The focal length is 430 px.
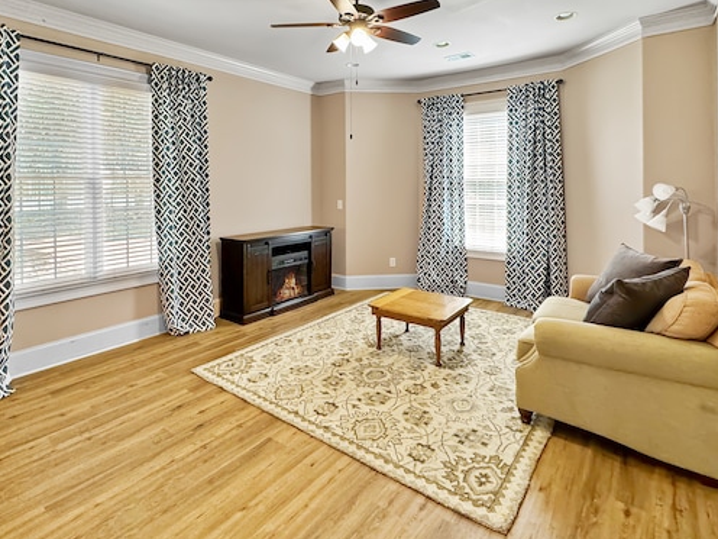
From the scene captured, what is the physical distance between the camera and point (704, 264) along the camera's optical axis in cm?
378

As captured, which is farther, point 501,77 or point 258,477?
point 501,77

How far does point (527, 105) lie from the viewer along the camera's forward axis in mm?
5062

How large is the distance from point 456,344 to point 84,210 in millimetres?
3569

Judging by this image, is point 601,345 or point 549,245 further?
point 549,245

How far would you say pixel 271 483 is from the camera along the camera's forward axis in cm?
215

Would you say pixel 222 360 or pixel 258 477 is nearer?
pixel 258 477

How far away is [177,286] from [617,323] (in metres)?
3.74

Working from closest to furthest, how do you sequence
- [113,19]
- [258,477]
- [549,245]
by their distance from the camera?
[258,477]
[113,19]
[549,245]

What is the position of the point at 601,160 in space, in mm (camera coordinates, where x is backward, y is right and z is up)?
(-4553, 2482, 1124)

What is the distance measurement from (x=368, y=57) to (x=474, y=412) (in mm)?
3855

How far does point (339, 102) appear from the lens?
19.4 ft

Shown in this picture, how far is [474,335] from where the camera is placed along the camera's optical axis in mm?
4308

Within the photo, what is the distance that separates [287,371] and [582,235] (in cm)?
356

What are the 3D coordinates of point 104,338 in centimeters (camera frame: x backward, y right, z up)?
(-383, -235, -64)

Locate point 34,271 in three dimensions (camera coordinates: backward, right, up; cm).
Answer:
(-334, -265, -2)

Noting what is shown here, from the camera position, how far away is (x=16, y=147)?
10.2ft

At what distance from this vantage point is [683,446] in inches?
85.7

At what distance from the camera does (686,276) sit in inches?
96.4

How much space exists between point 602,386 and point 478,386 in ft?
3.25

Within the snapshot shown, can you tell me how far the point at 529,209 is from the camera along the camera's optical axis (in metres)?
5.14

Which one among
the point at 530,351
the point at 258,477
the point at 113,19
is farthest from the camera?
the point at 113,19

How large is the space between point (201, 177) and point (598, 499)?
412cm
